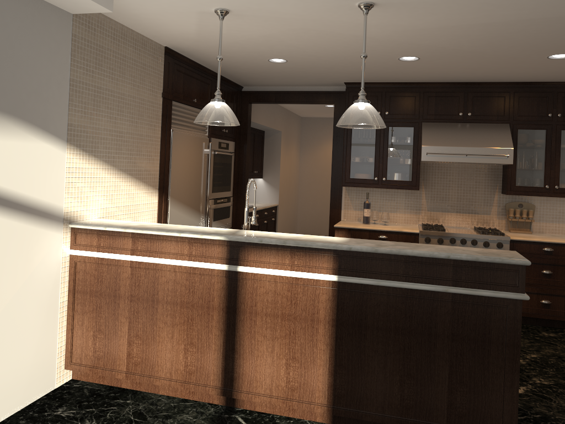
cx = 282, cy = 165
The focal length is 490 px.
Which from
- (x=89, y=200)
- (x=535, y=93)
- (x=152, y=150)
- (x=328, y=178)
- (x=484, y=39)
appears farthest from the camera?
(x=328, y=178)

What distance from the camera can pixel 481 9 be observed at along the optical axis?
122 inches

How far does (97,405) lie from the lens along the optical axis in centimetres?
303

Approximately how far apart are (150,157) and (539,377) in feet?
11.9

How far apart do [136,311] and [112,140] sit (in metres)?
1.31

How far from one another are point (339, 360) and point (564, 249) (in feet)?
10.9

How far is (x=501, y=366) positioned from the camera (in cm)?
263

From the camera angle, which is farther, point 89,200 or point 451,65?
point 451,65

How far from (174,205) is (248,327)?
2.06 metres

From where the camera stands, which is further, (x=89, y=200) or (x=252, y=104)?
(x=252, y=104)

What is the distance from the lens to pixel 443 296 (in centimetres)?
270

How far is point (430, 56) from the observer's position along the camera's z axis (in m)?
4.41

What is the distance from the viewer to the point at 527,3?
2.97m

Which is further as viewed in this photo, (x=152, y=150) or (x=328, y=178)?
(x=328, y=178)

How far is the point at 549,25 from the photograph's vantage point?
3368 mm

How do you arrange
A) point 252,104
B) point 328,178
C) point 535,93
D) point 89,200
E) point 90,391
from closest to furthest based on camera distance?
point 90,391 → point 89,200 → point 535,93 → point 252,104 → point 328,178

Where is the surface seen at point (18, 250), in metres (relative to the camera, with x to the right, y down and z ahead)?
(-1.56, 0.50, 2.87)

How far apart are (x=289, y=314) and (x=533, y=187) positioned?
3683 millimetres

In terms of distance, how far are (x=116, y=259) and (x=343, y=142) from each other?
3345 mm

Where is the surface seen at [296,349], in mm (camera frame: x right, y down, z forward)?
(84, 1095, 2913)

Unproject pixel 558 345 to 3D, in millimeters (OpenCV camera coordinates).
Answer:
(2544, 1657, 4488)

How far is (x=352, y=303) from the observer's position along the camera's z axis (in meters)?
2.84

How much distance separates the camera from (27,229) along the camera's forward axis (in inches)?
116
